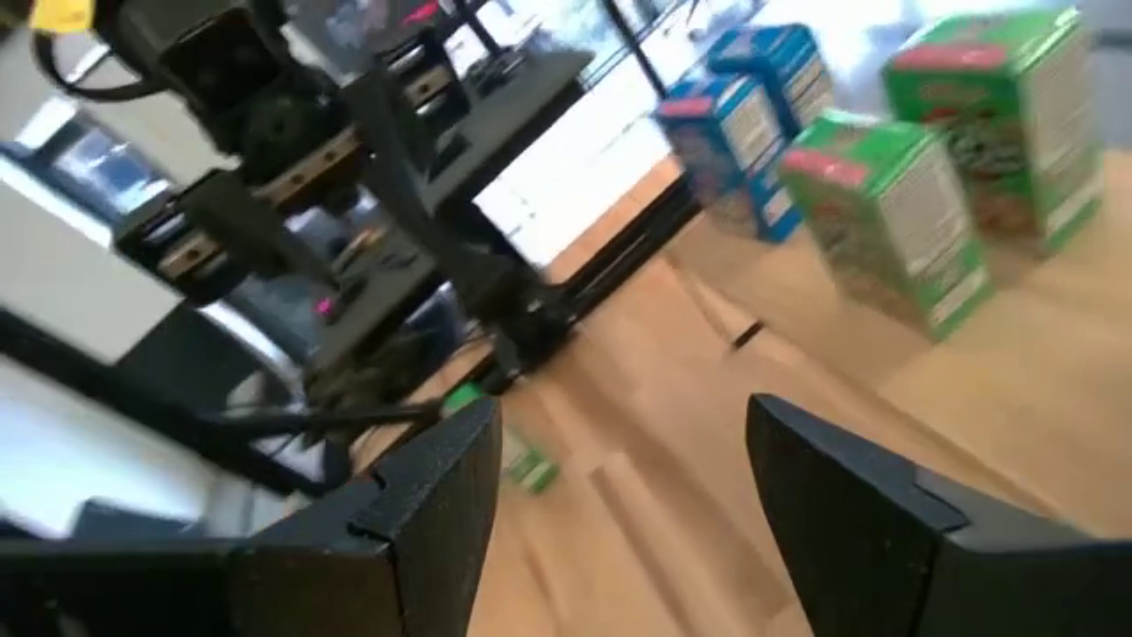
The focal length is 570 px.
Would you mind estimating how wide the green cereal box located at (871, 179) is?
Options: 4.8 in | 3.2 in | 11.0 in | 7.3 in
3.2 in
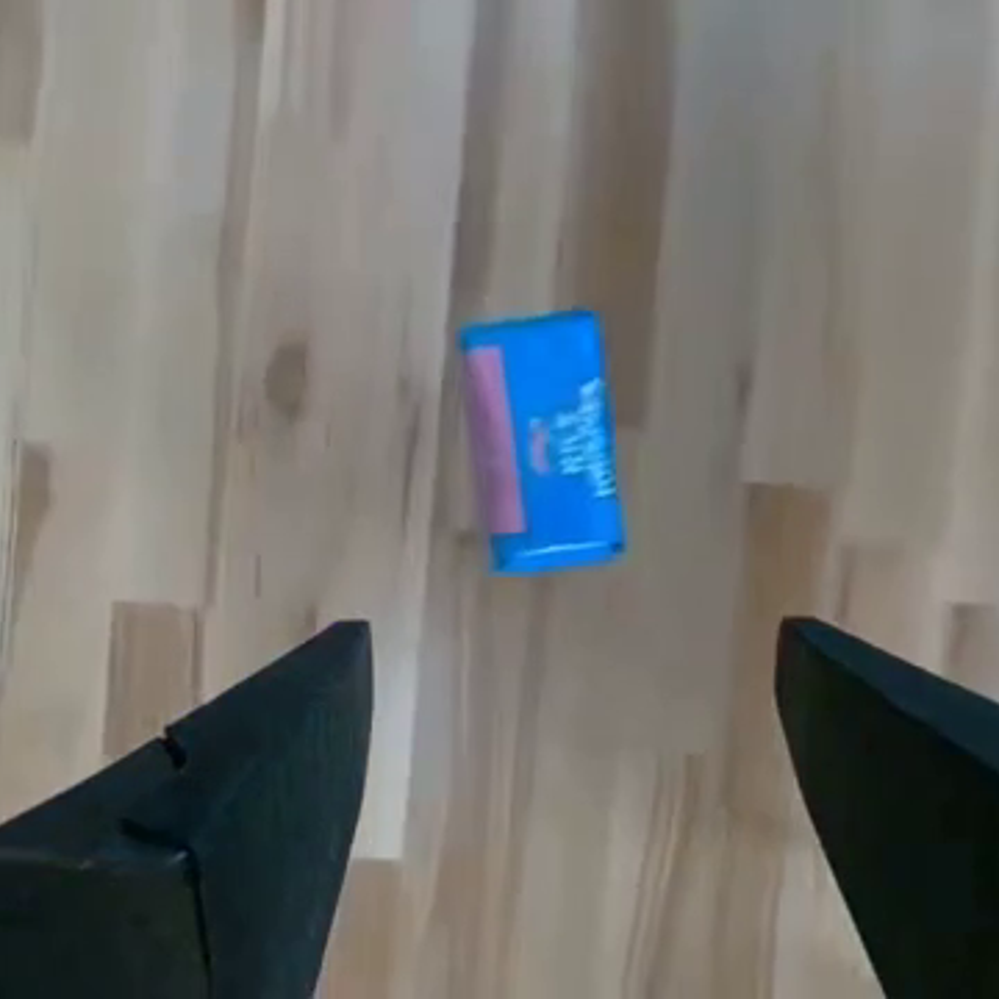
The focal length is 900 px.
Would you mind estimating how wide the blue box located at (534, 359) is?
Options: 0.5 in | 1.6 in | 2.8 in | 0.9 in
1.6 in
